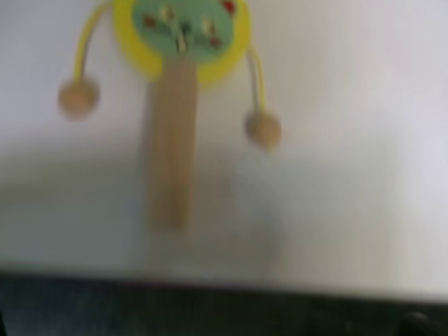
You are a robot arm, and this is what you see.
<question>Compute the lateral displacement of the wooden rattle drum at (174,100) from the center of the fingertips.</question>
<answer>left by 1.1 cm</answer>
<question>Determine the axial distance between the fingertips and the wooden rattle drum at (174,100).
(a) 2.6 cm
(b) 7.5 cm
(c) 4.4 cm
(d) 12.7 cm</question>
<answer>b</answer>
